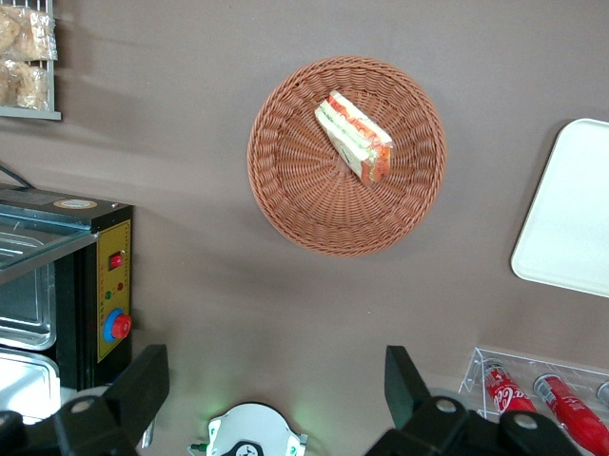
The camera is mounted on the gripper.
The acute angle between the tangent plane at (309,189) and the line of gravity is 88°.
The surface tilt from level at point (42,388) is 1°.
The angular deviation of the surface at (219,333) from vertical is 90°.
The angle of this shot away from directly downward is 15°.
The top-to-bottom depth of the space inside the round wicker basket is 0.044 m.
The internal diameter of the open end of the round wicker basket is 0.277 m.
